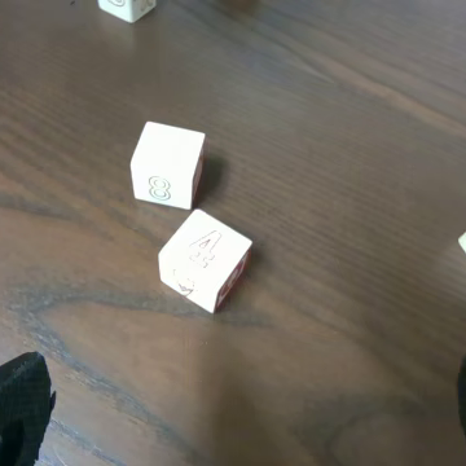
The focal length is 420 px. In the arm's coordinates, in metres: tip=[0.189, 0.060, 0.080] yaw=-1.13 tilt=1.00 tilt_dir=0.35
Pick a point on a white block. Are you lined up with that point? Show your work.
White block: at (203, 256)
Spot straight below the gripper: (217, 433)
Offset right in the picture ≈ -0.011 m
Offset up in the picture ≈ 0.063 m
Picture right, in the arm's axes = (cos(yaw), sin(yaw)) = (cos(-1.13), sin(-1.13)) = (0.427, -0.904)
Picture up, in the arm's axes = (-sin(yaw), cos(yaw)) = (0.904, 0.427)
Move = offset right * picture right + offset up * picture up = -0.011 * (0.427, -0.904) + 0.063 * (0.904, 0.427) = (0.052, 0.037) m
Target = tip + move = (0.189, 0.060) + (0.052, 0.037) = (0.241, 0.097) m
Distance to move = sqrt(0.052^2 + 0.037^2) = 0.064 m
Lined up (within 0.02 m)? 0.064 >= 0.02, so no
